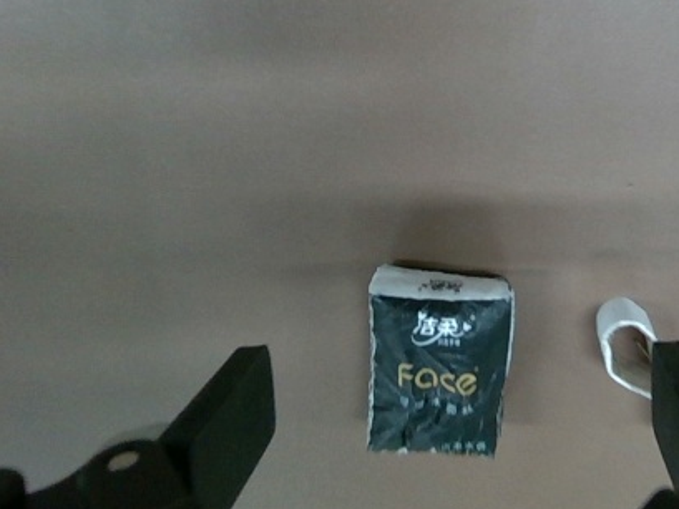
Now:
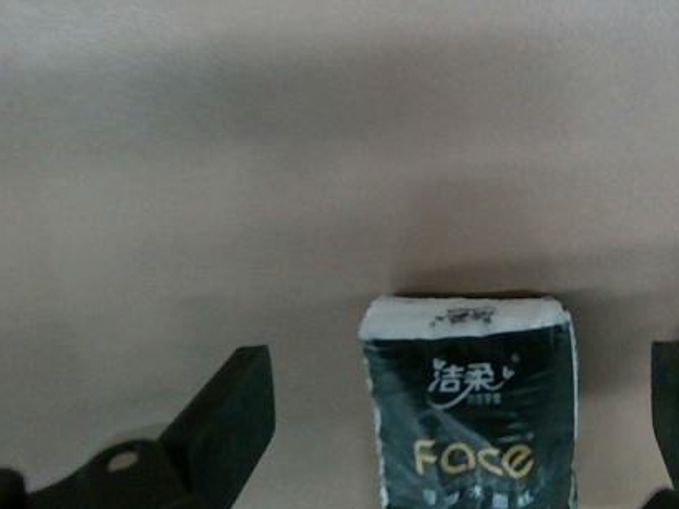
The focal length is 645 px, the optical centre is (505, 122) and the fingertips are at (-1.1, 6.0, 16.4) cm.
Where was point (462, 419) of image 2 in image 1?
[433, 353]
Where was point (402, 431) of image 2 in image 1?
[391, 357]
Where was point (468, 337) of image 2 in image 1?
[443, 300]
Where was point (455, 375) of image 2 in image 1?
[431, 324]
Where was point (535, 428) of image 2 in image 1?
[480, 364]
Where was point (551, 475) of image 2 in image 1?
[487, 396]
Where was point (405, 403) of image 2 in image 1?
[395, 338]
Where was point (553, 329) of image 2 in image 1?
[500, 301]
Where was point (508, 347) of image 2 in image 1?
[469, 310]
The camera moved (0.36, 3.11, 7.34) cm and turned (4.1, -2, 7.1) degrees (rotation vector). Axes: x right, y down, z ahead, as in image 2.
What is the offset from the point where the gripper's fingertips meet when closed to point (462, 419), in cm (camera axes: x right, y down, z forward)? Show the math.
Match in image 1: (433, 353)
Lens distortion: small
Corrected for the turn = (433, 353) rotated by (-4.1, 2, -7.1) degrees = (487, 412)
Parallax in x = 487 - 462 = 25 px
Pixels from centre = 487 - 505 = -18 px
Depth = (focal length * move right - pixels from centre * move ahead) / parallax = (645 * 0.36 - (-18) * 7.34) / 25 = (232.2 - (-132.12)) / 25 = 364.32 / 25 = 14.6 cm
Right of the camera = (x - centre x) * depth / focal length = (462 - 505) * 14.6 / 645 = -1.0 cm
Down from the camera = (y - centre y) * depth / focal length = (419 - 122) * 14.6 / 645 = 6.7 cm
From the fingertips = (right, down, depth) - fingertips = (-1.0, 6.7, 14.6) - (-1.1, 6.0, 16.4) = (0.1, 0.7, -1.8) cm
Between the fingers? yes
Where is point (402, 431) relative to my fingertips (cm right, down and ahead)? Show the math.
Match in image 1: (391, 357)
Lens distortion: small
Corrected for the turn = (391, 357) rotated by (-4.1, 2, -7.1) degrees = (444, 421)
Parallax in x = 444 - 402 = 42 px
Pixels from centre = 444 - 505 = -61 px
Depth = (focal length * move right - pixels from centre * move ahead) / parallax = (645 * 0.36 - (-61) * 7.34) / 42 = (232.2 - (-447.74)) / 42 = 679.94 / 42 = 16.2 cm
Right of the camera = (x - centre x) * depth / focal length = (402 - 505) * 16.2 / 645 = -2.6 cm
Down from the camera = (y - centre y) * depth / focal length = (431 - 122) * 16.2 / 645 = 7.8 cm
From the fingertips = (right, down, depth) - fingertips = (-2.6, 7.8, 16.2) - (-1.1, 6.0, 16.4) = (-1.5, 1.8, -0.2) cm
Between the fingers? no
